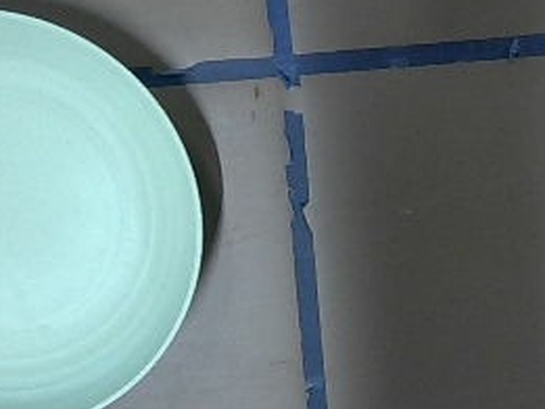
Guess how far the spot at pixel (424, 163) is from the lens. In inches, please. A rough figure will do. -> around 18 inches
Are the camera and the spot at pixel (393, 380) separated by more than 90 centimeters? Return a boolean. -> false
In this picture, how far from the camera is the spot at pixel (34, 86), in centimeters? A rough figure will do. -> around 45 centimeters
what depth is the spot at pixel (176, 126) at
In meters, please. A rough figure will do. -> around 0.46 meters
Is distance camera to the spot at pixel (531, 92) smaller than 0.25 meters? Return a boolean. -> false
